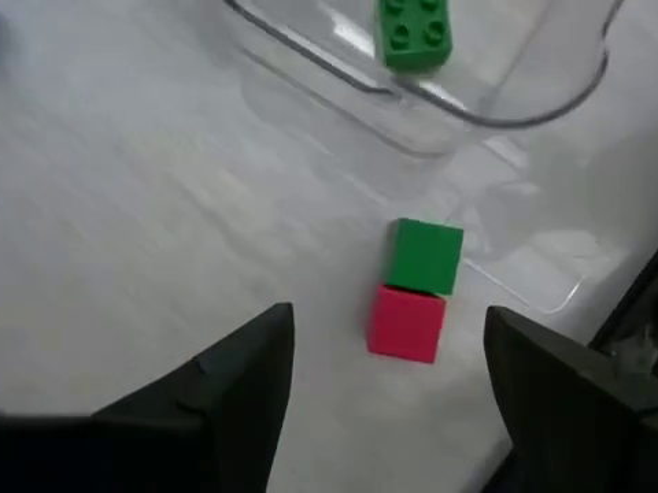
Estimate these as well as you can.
> If the robot moves its gripper to the right, does the gripper move toward the red cube at (406,312)? Return a boolean.
true
> Where the red cube at (406,312) currently is, that's where the green cube at (425,258) should go; what's the move in the camera's left/right, up/down and forward/back directions? Use centimetres.
left by 0.8, down by 2.4 and forward by 0.4
